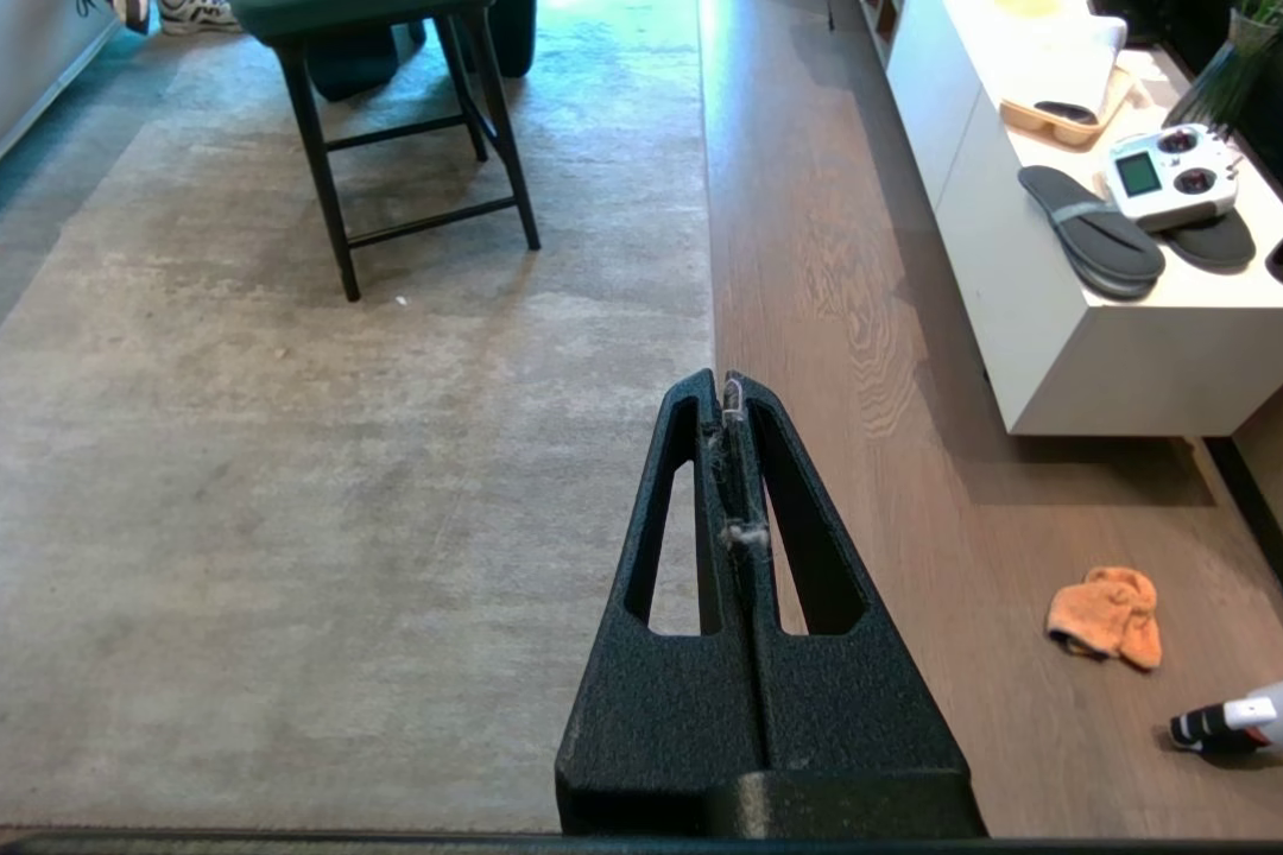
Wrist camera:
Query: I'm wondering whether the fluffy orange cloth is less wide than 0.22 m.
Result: Yes.
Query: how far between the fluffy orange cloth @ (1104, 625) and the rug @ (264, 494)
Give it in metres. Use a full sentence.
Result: In the real scene, the fluffy orange cloth @ (1104, 625) and the rug @ (264, 494) are separated by 1.38 m, point to point.
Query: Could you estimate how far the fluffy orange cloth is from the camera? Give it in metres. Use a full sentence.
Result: In camera coordinates, the fluffy orange cloth has a depth of 1.16 m.
